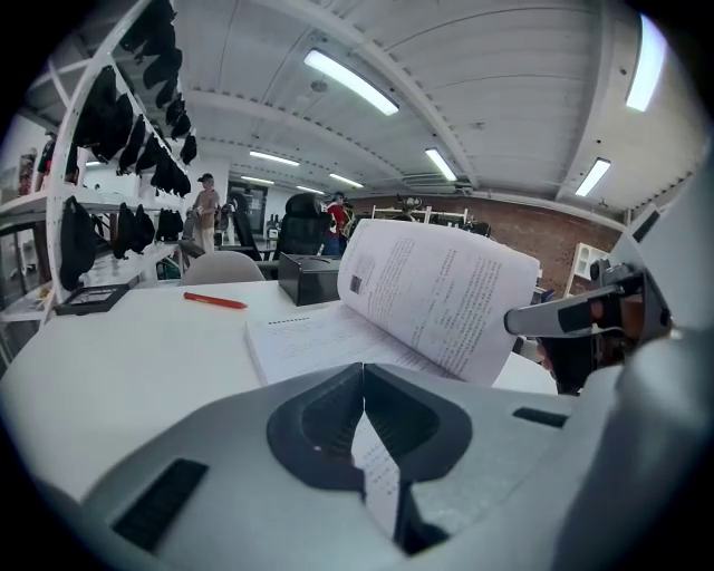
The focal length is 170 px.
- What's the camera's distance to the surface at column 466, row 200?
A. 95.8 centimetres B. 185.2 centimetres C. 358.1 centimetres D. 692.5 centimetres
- C
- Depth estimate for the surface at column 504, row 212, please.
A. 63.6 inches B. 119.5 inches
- B
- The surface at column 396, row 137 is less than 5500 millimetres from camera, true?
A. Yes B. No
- A
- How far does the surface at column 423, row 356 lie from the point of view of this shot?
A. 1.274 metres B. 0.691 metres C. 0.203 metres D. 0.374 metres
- C
